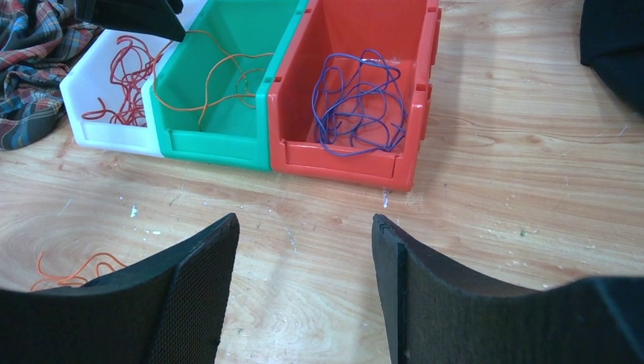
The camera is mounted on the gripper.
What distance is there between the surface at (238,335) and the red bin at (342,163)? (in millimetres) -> About 157 mm.
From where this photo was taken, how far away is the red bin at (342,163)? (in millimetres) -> About 262 mm.
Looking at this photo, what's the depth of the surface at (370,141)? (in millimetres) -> About 307 mm.
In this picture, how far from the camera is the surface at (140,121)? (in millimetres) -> About 387 mm.
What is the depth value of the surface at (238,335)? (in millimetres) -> About 252 mm.
